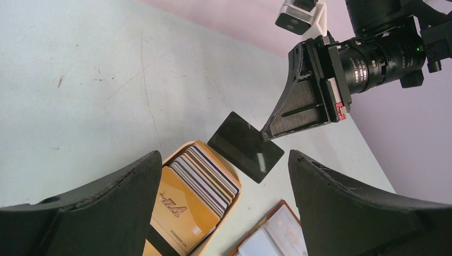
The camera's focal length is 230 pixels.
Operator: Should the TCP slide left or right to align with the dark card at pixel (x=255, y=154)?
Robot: Confirmed: right.
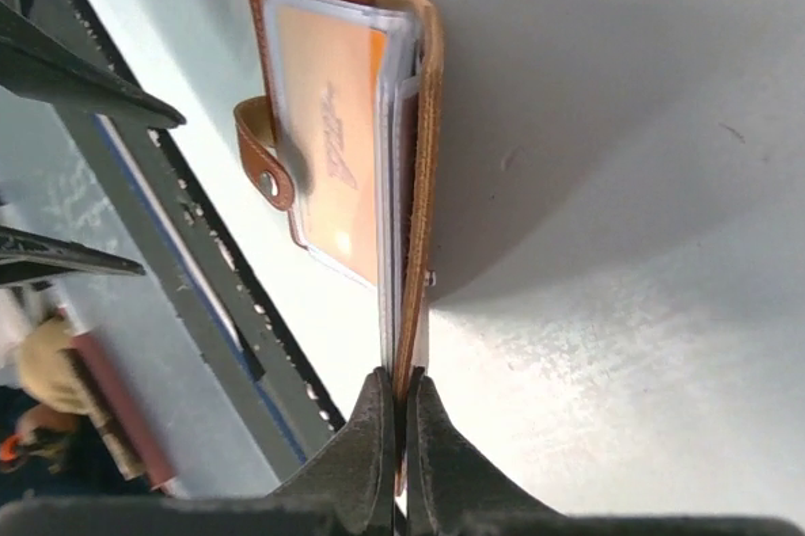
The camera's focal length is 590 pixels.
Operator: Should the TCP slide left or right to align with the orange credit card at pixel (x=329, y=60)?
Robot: Confirmed: left.
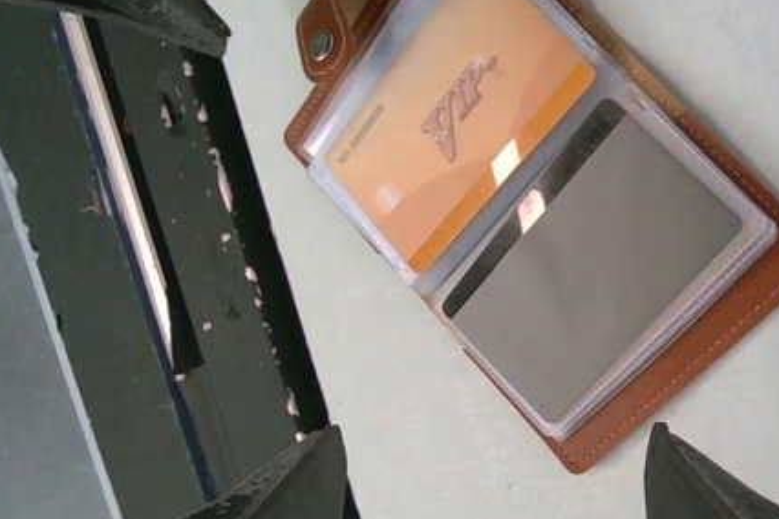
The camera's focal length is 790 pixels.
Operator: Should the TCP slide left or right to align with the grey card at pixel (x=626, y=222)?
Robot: Confirmed: right.
